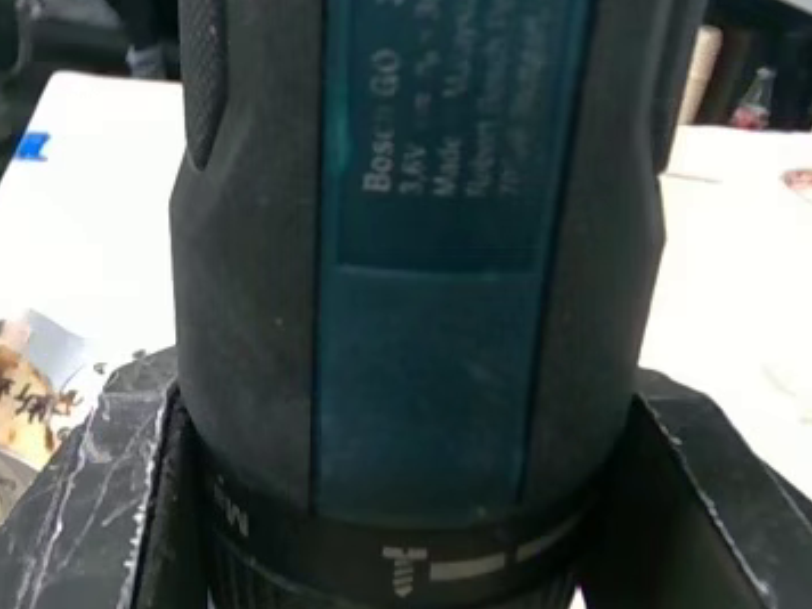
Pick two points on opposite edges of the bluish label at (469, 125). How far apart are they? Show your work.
True size ≈ 1.5 cm
Endpoints: (326, 121), (568, 128)
Size in the image = √((568 - 326)² + (128 - 121)²) = 242 px
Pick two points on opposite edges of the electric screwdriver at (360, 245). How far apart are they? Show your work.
True size ≈ 3.4 cm
Endpoints: (174, 245), (660, 245)
Size in the image = 660 - 174 = 486 px
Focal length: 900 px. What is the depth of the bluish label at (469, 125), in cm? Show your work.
Distance from the camera = focal length × true size / size in the image = 900 × 1.5 / 242 = 5.6 cm
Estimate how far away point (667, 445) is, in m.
0.068
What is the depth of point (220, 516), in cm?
7.4
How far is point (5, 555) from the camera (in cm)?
6.1
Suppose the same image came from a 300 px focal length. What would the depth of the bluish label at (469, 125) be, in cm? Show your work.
Distance from the camera = focal length × true size / size in the image = 300 × 1.5 / 242 = 1.9 cm
